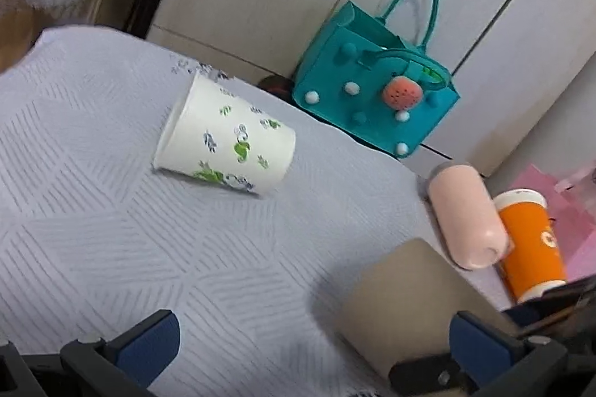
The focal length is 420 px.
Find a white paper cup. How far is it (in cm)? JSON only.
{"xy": [215, 137], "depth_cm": 25.0}
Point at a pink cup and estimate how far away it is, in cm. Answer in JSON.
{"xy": [473, 232], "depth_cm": 38.3}
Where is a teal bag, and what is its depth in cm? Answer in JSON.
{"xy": [363, 78], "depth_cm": 77.6}
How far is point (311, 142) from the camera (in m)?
0.408
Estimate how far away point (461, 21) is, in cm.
90.0
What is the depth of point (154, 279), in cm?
21.4
